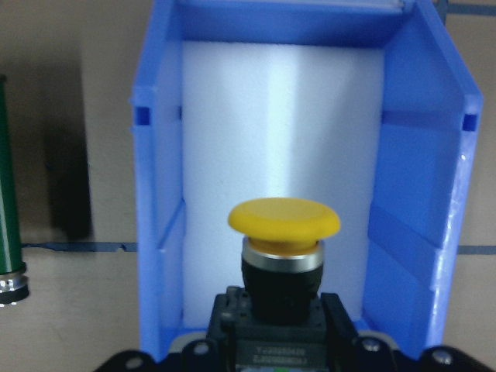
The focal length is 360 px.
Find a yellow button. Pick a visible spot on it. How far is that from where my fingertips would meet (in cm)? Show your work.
Where the fingertips would meet: at (276, 315), depth ~ 16.0 cm
Yellow button: at (298, 222), depth ~ 13.2 cm
Forward = object depth - fingertip depth = 13.2 - 16.0 = -2.8 cm
Right of the fingertips ~ 0.6 cm
Down from the fingertips ~ -4.4 cm
Straight-line distance = sqrt(forward**2 + right**2 + down**2) = sqrt((-2.8)**2 + 0.6**2 + (-4.4)**2) = 5.2 cm
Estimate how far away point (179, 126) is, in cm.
29.4
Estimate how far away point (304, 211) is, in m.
0.143
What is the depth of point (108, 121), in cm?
33.2
